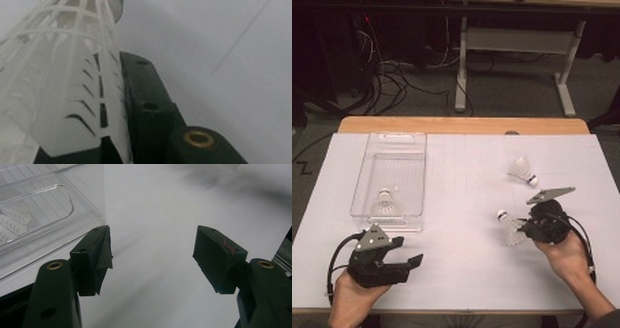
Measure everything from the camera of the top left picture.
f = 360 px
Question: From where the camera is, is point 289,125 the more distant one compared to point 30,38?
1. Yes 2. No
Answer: 1. Yes

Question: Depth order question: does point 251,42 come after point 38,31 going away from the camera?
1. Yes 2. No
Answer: 1. Yes

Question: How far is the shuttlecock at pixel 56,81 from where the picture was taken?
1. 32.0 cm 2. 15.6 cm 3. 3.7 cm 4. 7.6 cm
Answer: 4. 7.6 cm

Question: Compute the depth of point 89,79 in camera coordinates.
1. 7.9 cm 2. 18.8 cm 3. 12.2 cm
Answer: 1. 7.9 cm

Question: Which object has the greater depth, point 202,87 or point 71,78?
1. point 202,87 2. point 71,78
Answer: 1. point 202,87

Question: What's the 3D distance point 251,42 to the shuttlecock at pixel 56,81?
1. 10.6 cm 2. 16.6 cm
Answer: 1. 10.6 cm

